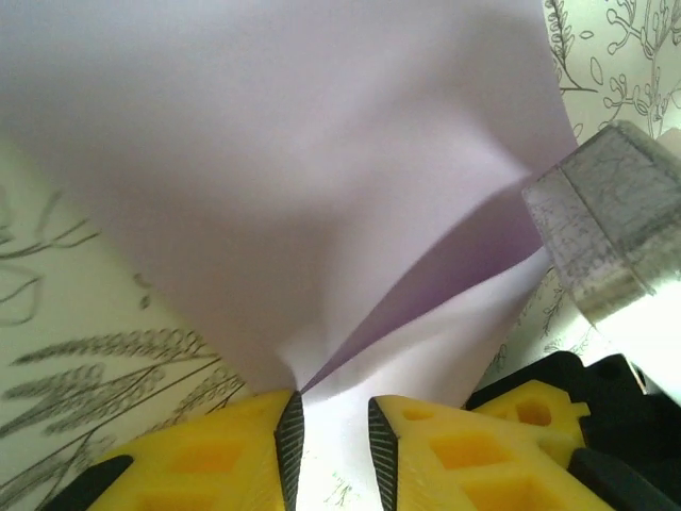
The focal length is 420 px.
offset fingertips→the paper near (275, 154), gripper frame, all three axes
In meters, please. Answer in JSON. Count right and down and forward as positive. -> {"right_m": -0.014, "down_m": -0.056, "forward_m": 0.004}
